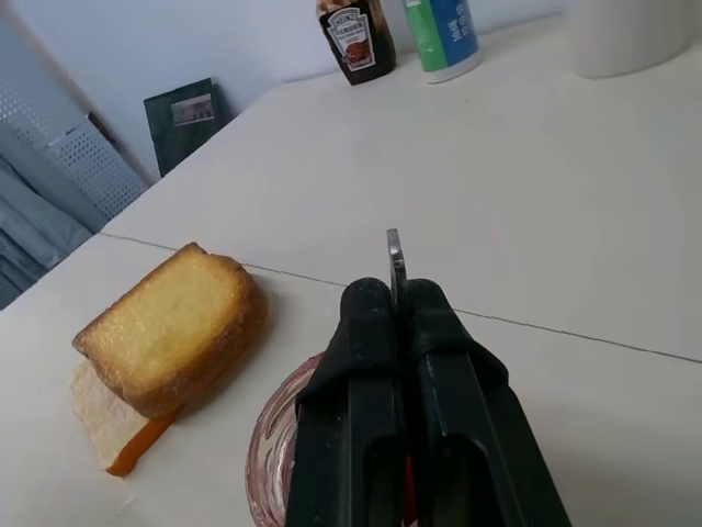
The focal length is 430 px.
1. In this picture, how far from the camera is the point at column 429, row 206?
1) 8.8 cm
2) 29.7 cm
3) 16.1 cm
2) 29.7 cm
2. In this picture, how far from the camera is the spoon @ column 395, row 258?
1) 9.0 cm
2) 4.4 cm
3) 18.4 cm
1) 9.0 cm
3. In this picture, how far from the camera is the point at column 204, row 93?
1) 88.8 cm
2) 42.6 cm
1) 88.8 cm
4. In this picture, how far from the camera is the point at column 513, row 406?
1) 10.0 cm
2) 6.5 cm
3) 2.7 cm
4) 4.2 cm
2) 6.5 cm
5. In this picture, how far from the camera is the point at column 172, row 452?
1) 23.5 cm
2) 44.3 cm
1) 23.5 cm
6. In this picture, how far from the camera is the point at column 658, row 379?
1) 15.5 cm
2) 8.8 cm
1) 15.5 cm
